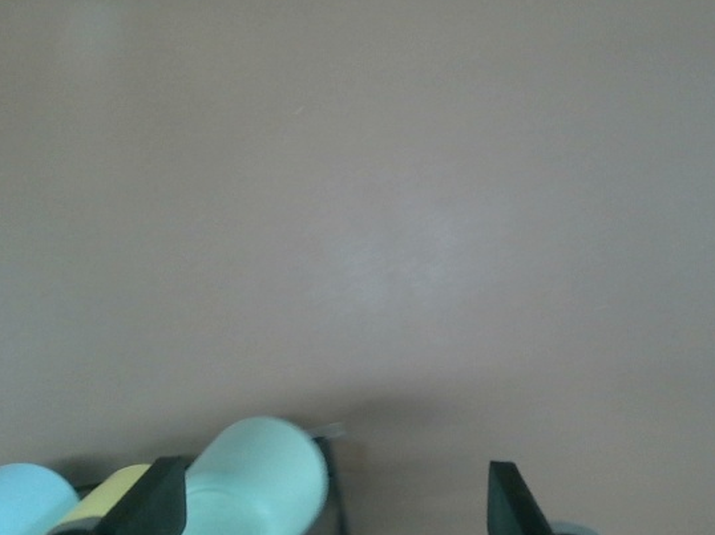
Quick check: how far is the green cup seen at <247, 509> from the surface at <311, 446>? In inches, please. ~3.2 inches
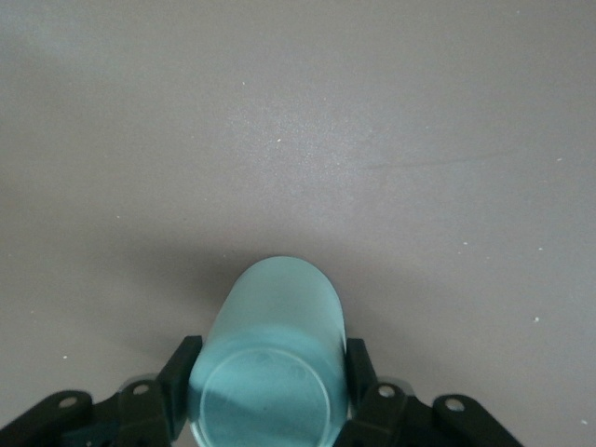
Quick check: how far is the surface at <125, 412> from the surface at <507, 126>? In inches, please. ~8.6 inches
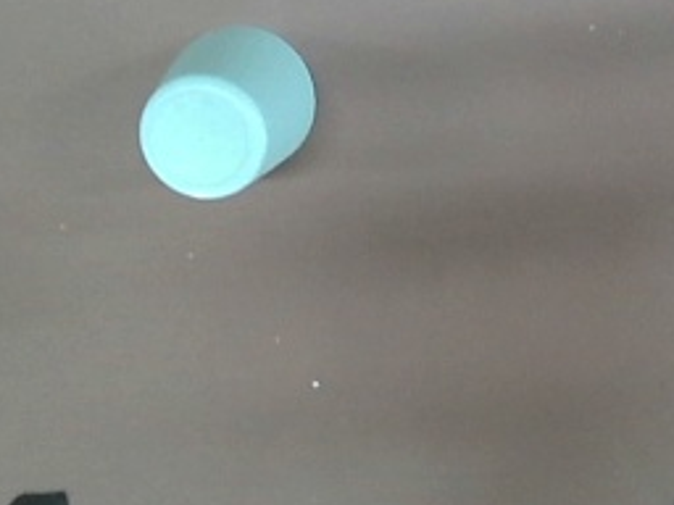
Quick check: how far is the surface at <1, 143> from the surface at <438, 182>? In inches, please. ~9.1 inches
